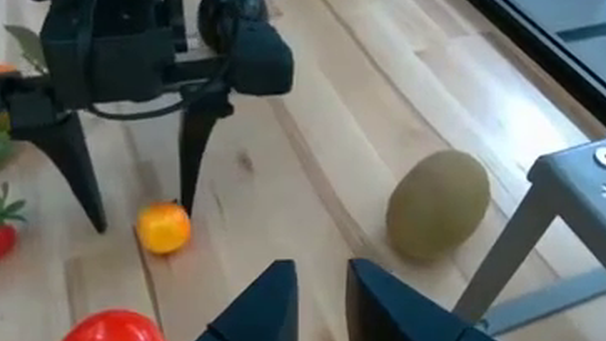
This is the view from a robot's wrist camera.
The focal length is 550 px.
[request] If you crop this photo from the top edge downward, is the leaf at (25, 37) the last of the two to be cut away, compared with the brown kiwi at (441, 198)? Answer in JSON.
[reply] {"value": "no"}
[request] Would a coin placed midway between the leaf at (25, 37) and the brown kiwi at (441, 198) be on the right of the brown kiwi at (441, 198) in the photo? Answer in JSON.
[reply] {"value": "no"}
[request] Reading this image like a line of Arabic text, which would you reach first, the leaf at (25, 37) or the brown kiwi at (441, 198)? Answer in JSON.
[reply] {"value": "the brown kiwi"}
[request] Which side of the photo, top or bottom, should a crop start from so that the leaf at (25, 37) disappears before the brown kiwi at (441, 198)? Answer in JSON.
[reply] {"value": "top"}
